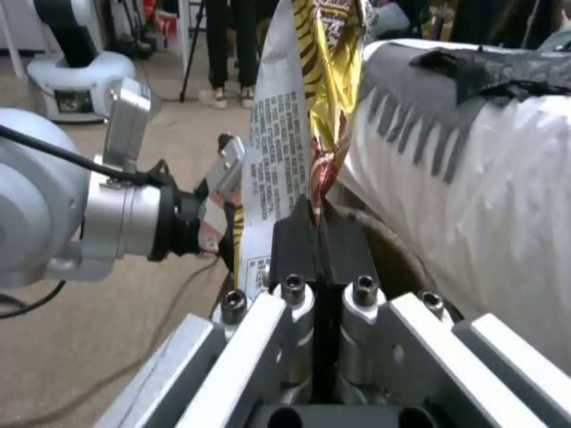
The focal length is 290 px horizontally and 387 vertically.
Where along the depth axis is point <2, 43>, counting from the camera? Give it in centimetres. 231.7 centimetres
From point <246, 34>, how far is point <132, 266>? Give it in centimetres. 152.4 centimetres
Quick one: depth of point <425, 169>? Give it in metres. 0.597 metres
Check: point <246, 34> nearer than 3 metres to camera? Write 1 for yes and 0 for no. 1
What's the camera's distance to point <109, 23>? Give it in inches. 97.0 inches
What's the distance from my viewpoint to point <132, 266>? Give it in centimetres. 96.0 centimetres
